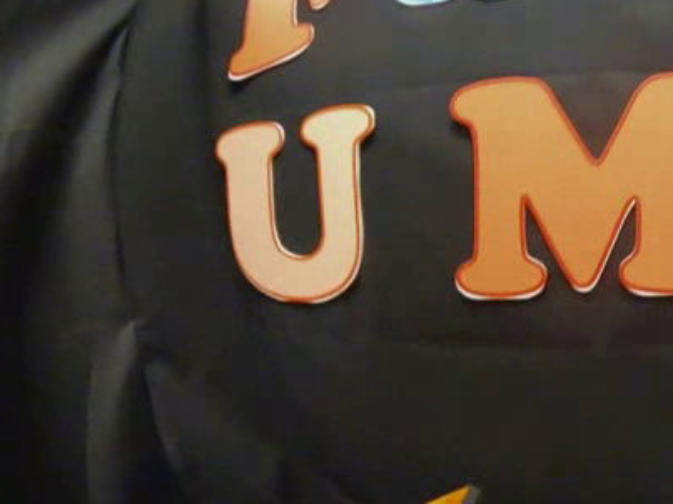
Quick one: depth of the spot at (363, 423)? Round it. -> 30 inches
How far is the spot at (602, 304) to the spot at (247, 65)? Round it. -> 26 inches
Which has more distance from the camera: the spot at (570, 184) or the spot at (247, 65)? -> the spot at (247, 65)
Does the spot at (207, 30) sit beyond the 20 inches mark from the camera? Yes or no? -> yes
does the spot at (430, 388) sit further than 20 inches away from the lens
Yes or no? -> yes
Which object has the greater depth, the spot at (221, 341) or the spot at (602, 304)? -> the spot at (221, 341)
